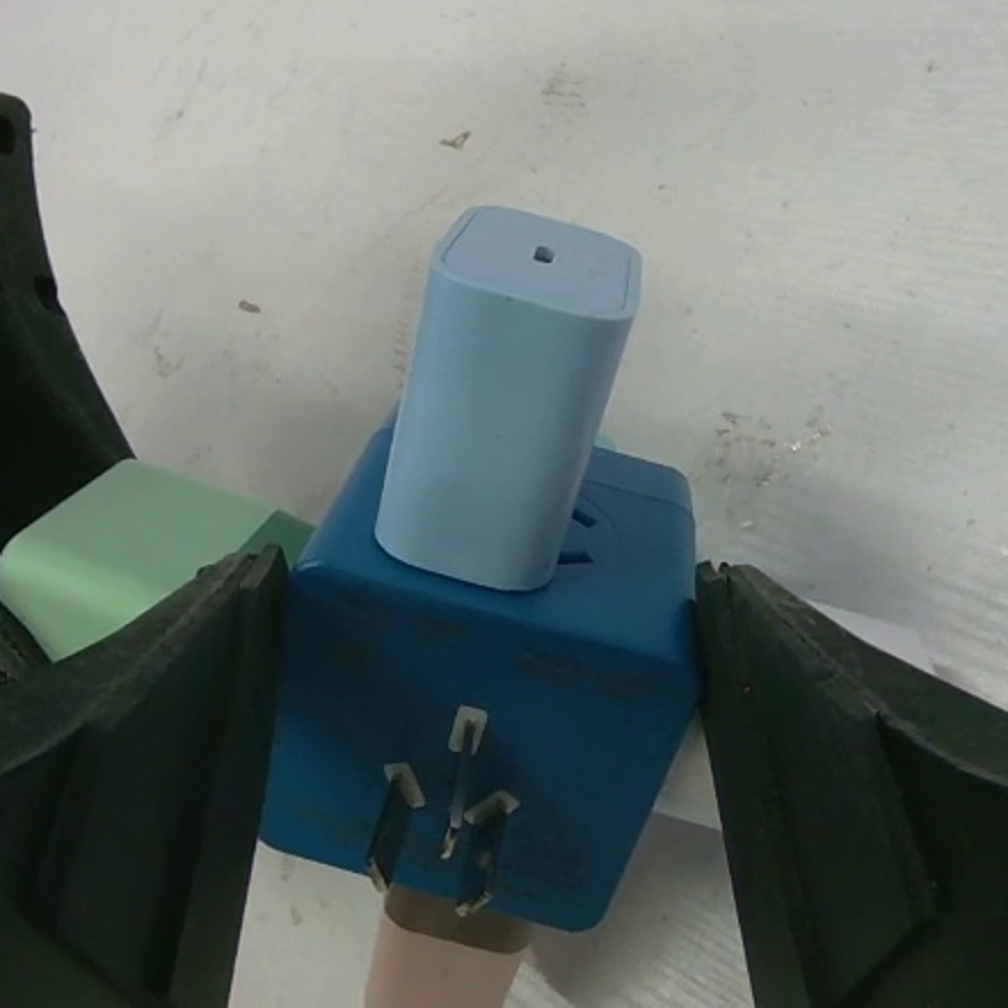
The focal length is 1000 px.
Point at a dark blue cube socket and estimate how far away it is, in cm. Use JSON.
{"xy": [414, 643], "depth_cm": 13.6}
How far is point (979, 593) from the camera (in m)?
0.19
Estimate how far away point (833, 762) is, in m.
0.09
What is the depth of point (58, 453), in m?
0.20
